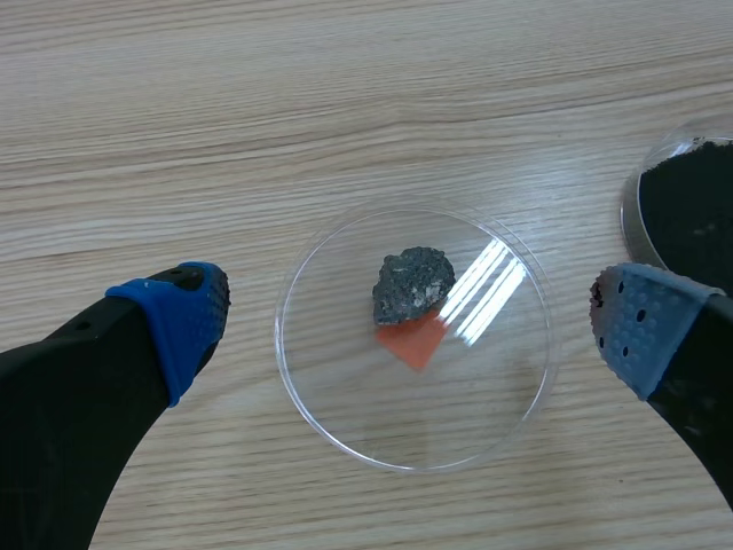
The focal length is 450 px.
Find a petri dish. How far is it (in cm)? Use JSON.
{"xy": [441, 417], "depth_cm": 14.8}
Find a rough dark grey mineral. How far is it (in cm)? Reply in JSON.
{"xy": [416, 277], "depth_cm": 15.5}
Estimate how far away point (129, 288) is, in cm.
8.6
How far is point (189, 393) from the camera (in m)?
0.15
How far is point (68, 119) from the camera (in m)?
0.20
